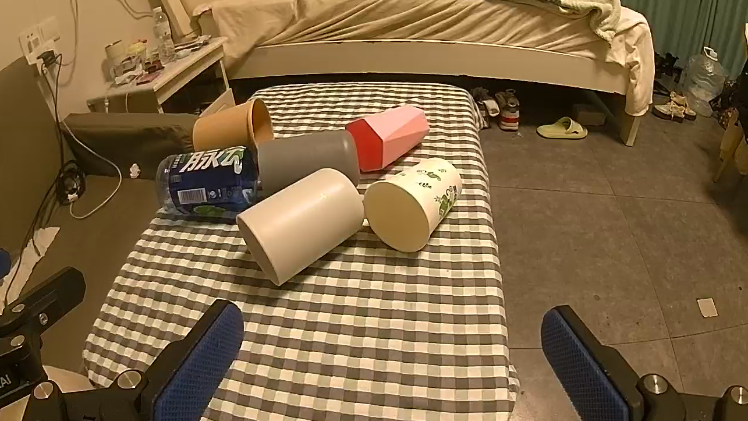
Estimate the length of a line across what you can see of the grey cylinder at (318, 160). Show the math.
True size ≈ 10.1 cm
Edge pixels: (258, 167), (357, 156)
Size in the image = sqrt((357 - 258)^2 + (167 - 156)^2) = 100 px
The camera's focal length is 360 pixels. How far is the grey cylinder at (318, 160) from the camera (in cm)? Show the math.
Distance = focal length * true size / size in the image = 360 * 10.1 / 100 = 36.4 cm
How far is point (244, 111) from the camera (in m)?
0.40
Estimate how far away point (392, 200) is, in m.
0.31
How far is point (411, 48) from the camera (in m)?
1.26
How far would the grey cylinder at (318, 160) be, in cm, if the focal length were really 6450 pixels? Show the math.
Distance = focal length * true size / size in the image = 6450 * 10.1 / 100 = 651.5 cm
